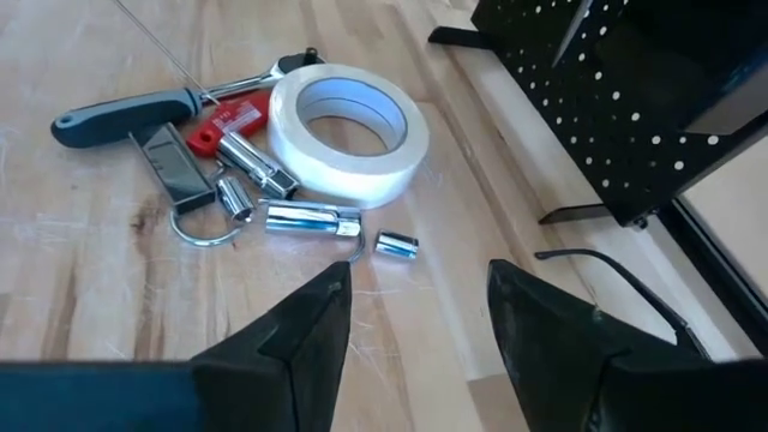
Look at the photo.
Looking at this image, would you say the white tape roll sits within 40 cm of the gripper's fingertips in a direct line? yes
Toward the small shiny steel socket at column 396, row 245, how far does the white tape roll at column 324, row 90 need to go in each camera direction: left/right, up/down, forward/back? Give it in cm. right: 5.3 cm / down: 11.5 cm / back: 4.7 cm
